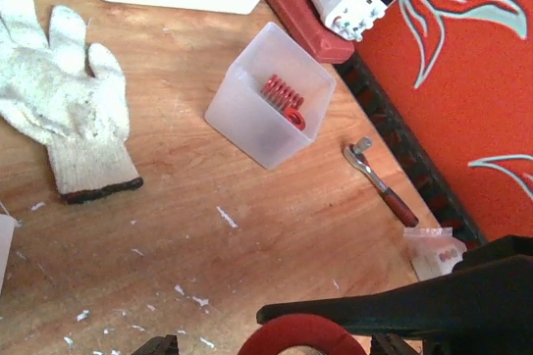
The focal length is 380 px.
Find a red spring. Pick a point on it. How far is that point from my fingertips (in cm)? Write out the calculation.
Where the fingertips would meet: at (273, 351), depth ≈ 9.5 cm
Red spring: at (278, 92), depth ≈ 47.8 cm
Ahead = object depth - fingertip depth = 47.8 - 9.5 = 38.3 cm
Right of the fingertips ≈ 0.9 cm
Down from the fingertips ≈ -19.0 cm
Straight-line distance = sqrt(ahead^2 + right^2 + down^2) = sqrt(38.3^2 + 0.9^2 + (-19.0)^2) = 42.8 cm
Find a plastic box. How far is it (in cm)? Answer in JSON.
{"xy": [249, 122], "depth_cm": 38.7}
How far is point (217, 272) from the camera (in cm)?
33.4
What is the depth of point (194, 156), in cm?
37.9
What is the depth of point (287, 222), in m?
0.415
